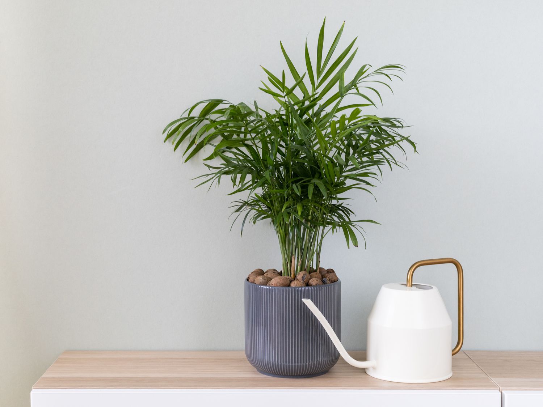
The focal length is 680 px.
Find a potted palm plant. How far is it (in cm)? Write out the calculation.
Position in the image: (296, 188)
Edge pixels: (280, 375), (323, 22)
Size in pixels = √((323 - 280)² + (375 - 22)²) = 356 px
True size ≈ 49.9 cm
Distance = focal length · true size / size in pixels = 680 · 49.9 / 356 = 95.3 cm
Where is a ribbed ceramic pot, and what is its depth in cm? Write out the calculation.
Position in the image: (290, 329)
Edge pixels: (245, 327), (340, 330)
Size in pixels = √((340 - 245)² + (330 - 327)²) = 95 px
True size ≈ 13.1 cm
Distance = focal length · true size / size in pixels = 680 · 13.1 / 95 = 93.8 cm
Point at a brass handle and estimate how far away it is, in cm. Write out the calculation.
Position in the image: (459, 292)
Edge pixels: (431, 259), (461, 346)
Size in pixels = √((461 - 431)² + (346 - 259)²) = 92 px
True size ≈ 13.3 cm
Distance = focal length · true size / size in pixels = 680 · 13.3 / 92 = 98.3 cm
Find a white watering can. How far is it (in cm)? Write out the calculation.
Position in the image: (407, 331)
Edge pixels: (348, 363), (462, 301)
Size in pixels = √((462 - 348)² + (363 - 301)²) = 130 px
True size ≈ 17.6 cm
Distance = focal length · true size / size in pixels = 680 · 17.6 / 130 = 92.1 cm
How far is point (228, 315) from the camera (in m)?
1.088
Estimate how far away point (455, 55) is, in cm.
107.4
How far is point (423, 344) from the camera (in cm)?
91.0
